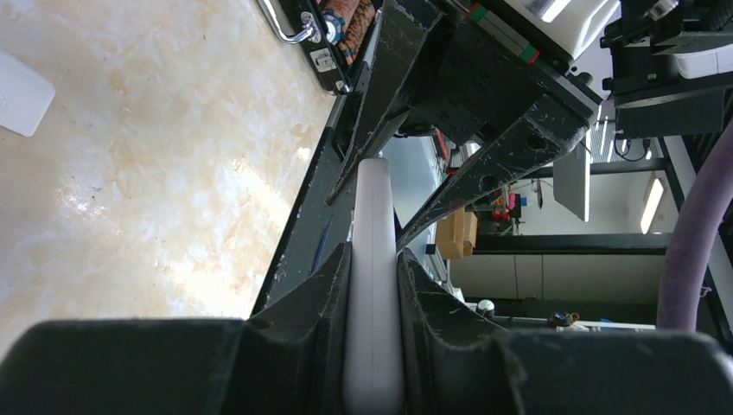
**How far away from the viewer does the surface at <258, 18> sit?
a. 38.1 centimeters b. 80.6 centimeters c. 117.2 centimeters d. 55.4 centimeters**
a

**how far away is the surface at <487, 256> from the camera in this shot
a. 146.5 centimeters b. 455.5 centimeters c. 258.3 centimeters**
b

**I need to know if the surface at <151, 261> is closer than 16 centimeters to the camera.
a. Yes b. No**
b

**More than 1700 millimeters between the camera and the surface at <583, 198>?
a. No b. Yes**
a

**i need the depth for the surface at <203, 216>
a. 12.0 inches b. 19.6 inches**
a

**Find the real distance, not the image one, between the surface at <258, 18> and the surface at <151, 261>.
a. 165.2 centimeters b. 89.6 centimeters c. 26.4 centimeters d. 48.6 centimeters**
c

